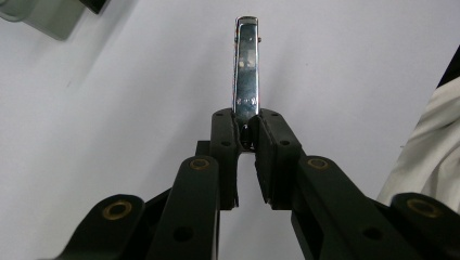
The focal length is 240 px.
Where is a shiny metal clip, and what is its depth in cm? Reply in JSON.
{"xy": [246, 70], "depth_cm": 9.3}
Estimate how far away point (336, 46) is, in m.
0.15
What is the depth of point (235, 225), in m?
0.14
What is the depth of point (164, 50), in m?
0.14
